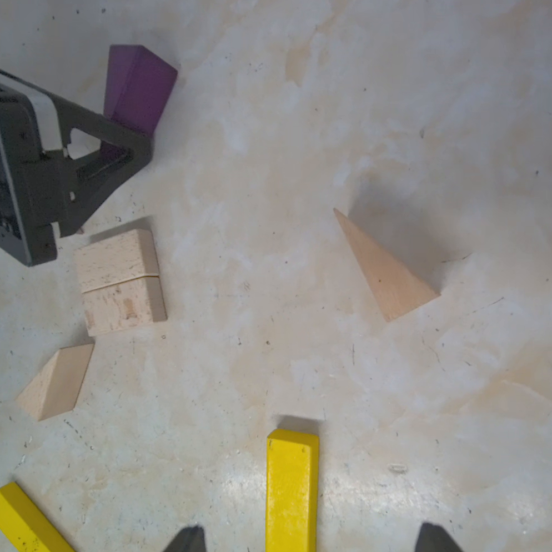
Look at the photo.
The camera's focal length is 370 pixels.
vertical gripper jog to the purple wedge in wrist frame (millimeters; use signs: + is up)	98
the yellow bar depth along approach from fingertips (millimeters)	88
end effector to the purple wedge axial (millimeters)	195
